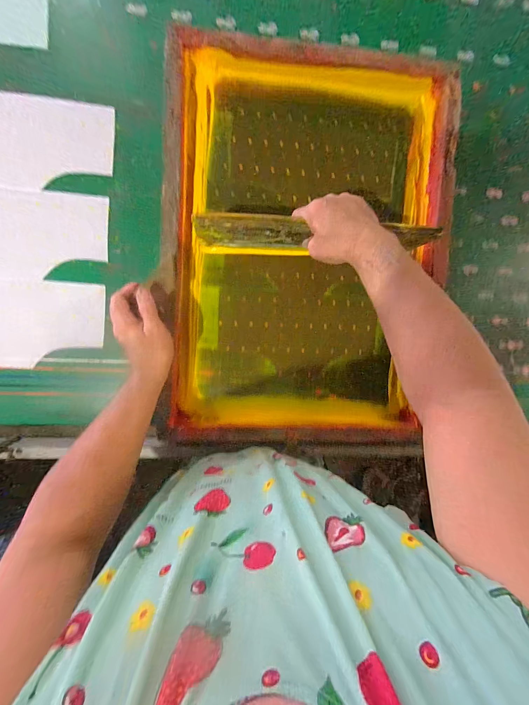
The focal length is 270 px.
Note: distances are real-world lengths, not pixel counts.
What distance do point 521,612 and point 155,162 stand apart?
69.5 cm

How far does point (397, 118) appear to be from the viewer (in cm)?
52.7

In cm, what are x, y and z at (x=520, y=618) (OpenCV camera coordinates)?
(13.6, 14.2, 14.6)

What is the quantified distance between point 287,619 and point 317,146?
66.7 cm

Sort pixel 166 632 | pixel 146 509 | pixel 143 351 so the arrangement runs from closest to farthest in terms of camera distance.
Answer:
pixel 166 632 → pixel 146 509 → pixel 143 351

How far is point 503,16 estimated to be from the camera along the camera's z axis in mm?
535

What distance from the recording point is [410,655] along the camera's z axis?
0.499 feet

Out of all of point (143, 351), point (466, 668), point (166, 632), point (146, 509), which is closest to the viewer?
point (466, 668)

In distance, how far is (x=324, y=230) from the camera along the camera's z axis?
37.4 cm

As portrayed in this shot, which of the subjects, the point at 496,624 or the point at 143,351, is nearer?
the point at 496,624

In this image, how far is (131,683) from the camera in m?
0.164

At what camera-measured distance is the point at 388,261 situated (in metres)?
0.335

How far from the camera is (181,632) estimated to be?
0.617 feet

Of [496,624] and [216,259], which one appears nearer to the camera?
[496,624]

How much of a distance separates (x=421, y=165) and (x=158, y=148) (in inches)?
19.84

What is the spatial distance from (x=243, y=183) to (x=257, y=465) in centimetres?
49.4

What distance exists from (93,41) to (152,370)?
0.595 metres

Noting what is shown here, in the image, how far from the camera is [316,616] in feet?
0.588

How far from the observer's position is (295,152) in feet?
1.694

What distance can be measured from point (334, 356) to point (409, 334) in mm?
234

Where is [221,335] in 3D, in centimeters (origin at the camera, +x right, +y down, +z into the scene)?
(-8.3, -3.3, 52.5)

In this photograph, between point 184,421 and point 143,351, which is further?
point 184,421

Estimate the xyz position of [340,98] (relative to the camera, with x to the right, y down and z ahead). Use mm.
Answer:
(144, -483, 519)
